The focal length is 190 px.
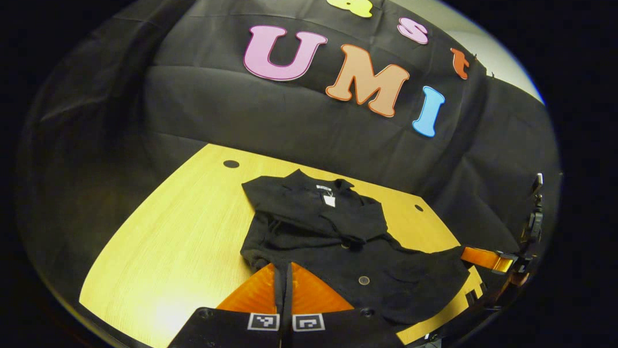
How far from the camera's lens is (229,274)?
0.216 meters

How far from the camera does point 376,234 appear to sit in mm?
383

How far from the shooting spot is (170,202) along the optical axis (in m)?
0.297

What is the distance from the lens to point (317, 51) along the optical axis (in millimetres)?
566

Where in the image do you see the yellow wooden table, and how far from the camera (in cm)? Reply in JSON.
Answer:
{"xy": [170, 245], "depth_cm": 21.3}

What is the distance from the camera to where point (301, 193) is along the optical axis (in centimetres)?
48.7

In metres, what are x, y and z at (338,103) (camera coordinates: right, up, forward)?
(0.124, 0.314, 0.672)

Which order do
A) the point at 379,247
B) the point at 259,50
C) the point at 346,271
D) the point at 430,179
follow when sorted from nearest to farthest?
the point at 346,271
the point at 379,247
the point at 259,50
the point at 430,179

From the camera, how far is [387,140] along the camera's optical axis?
2.510ft

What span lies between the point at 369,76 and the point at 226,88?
22.48 inches

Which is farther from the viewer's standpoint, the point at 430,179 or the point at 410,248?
the point at 430,179

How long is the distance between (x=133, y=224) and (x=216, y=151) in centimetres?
44.2

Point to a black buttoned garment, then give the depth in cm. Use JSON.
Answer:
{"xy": [320, 216], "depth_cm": 36.5}

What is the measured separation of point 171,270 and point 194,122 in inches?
25.67

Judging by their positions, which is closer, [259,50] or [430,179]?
[259,50]

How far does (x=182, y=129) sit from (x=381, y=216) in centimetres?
81.6

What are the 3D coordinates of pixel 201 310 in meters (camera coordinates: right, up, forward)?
(-0.049, -0.075, 0.052)

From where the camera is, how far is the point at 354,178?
836mm

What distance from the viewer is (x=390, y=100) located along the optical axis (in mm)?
680
